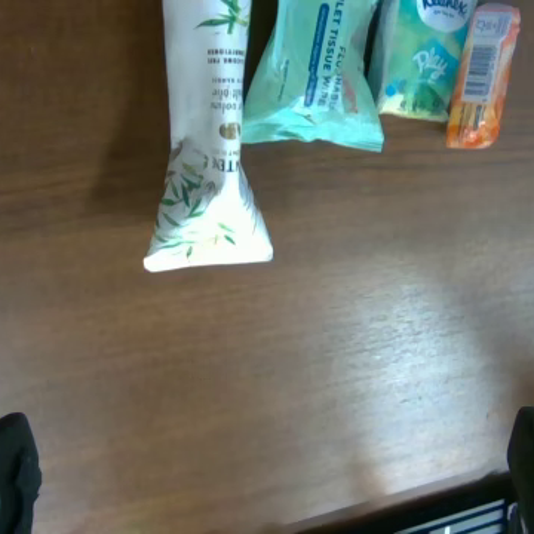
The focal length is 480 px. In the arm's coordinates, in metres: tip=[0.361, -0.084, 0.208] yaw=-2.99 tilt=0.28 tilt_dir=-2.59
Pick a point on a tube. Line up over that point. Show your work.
Tube: pixel (208, 132)
Spot straight below the gripper: (190, 222)
Gap right in the image ≈ 0.011 m
Gap up in the image ≈ 0.045 m
Image right, in the arm's axes = (cos(yaw), sin(yaw)) = (cos(-2.99), sin(-2.99)) = (-0.989, -0.151)
Image up, in the arm's axes = (-sin(yaw), cos(yaw)) = (0.151, -0.989)
Move = gap right * image right + gap up * image up = 0.011 * (-0.989, -0.151) + 0.045 * (0.151, -0.989) = (-0.004, -0.046) m
Target = tip + move = (0.361, -0.084) + (-0.004, -0.046) = (0.357, -0.130) m
Length of the move = sqrt((-0.004)^2 + (-0.046)^2) = 0.046 m
Lined up before moving (within 0.02 m)? 0.046 >= 0.02, so no
